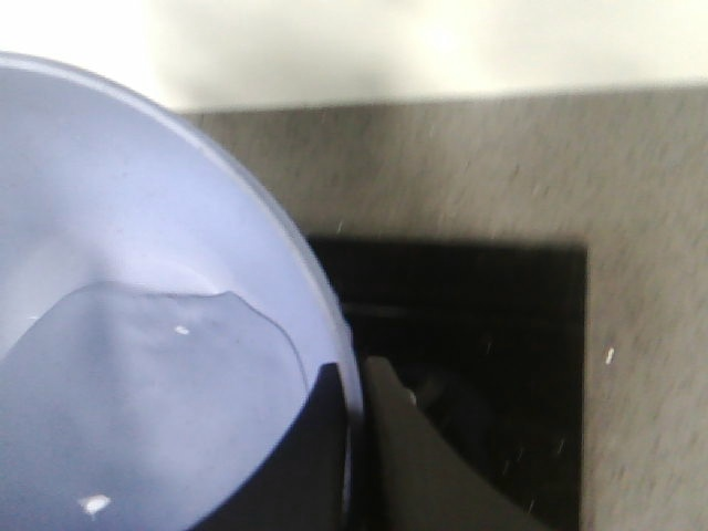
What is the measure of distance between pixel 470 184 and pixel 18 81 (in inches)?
10.92

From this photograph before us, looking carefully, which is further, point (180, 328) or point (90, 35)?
point (90, 35)

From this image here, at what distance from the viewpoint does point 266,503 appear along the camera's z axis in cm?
6.6

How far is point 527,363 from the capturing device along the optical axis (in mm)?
316

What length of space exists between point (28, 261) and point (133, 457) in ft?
0.237

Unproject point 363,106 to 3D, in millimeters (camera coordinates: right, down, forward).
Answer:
(4, -113, 415)

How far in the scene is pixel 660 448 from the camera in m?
0.287

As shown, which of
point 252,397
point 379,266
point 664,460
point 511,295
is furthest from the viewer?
point 379,266

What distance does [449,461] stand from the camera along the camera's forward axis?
0.250 feet

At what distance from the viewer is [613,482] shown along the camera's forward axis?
28.9cm

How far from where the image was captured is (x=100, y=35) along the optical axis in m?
0.383

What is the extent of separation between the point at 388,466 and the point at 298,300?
0.072 meters

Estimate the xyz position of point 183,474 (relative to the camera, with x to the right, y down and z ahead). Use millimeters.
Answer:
(-52, 65, 161)

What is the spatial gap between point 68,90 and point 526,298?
0.265 metres

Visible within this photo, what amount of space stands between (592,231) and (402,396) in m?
0.276

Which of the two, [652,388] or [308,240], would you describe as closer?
[652,388]

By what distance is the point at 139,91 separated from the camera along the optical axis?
44.4 cm

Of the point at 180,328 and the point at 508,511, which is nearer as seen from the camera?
the point at 508,511

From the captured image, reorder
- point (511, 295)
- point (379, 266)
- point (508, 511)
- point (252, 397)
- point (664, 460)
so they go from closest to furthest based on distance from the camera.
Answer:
point (508, 511), point (252, 397), point (664, 460), point (511, 295), point (379, 266)

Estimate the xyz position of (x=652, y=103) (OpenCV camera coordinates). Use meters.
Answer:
(0.187, -0.096, 0.347)

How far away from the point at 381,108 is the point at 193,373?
28.9 cm

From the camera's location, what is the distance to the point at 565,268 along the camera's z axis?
1.076ft

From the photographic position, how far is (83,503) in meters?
0.167
